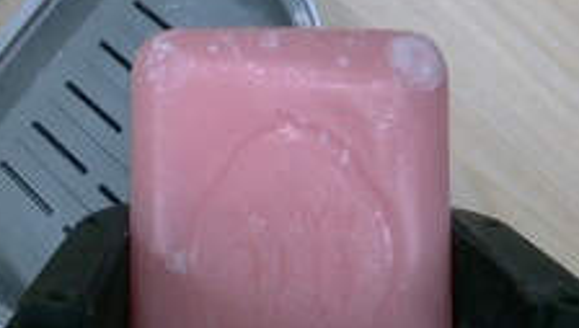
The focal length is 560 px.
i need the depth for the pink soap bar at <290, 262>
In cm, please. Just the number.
8.3

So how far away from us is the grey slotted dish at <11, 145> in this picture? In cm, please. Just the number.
17.0

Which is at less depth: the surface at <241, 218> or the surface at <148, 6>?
surface at <241, 218>

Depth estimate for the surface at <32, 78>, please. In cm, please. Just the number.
17.2

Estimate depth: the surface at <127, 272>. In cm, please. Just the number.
8.4

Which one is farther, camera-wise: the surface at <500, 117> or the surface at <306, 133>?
surface at <500, 117>

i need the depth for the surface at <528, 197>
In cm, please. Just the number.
21.6

